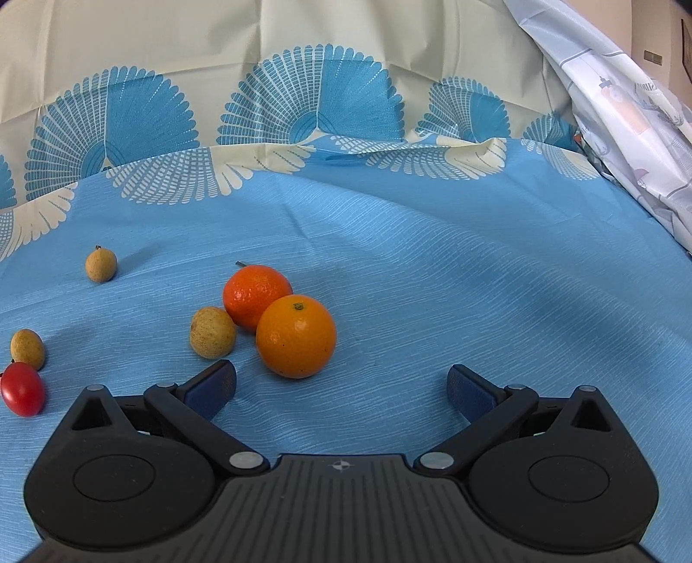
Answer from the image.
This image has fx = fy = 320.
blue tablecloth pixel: column 433, row 269
